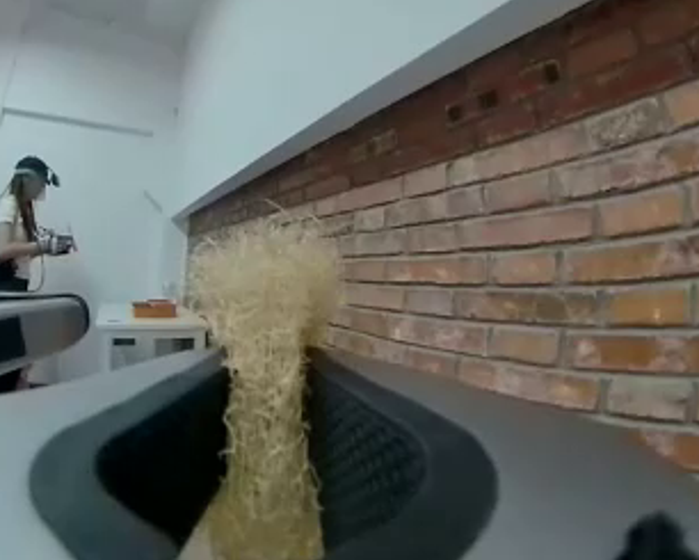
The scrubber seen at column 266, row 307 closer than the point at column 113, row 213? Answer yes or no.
Yes.
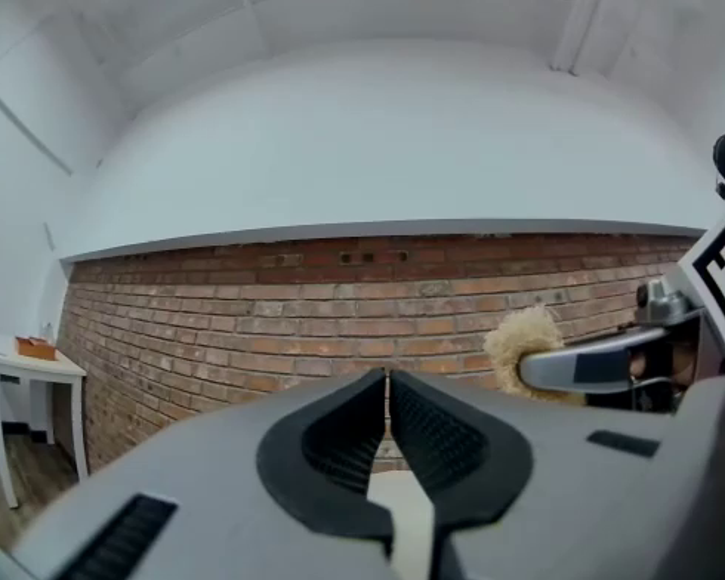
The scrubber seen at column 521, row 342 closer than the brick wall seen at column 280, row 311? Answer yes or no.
Yes.
